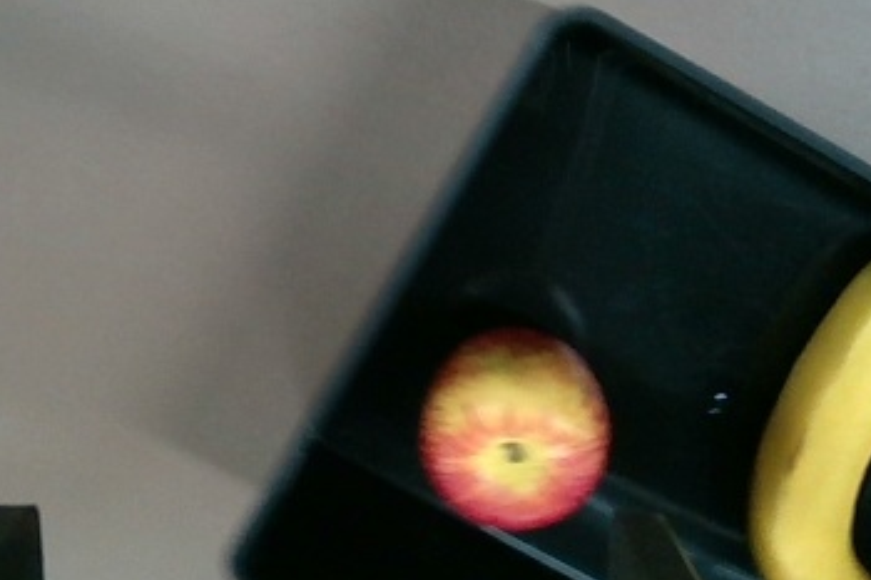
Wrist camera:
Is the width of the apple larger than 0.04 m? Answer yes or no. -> Yes
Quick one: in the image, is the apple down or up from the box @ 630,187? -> down
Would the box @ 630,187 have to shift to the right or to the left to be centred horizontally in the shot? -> left
